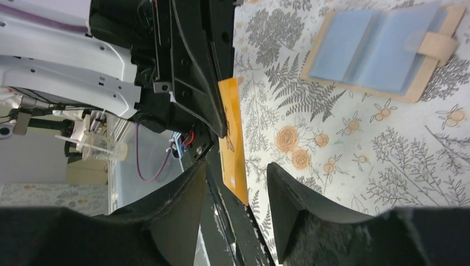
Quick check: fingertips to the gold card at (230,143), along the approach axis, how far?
2.5 cm
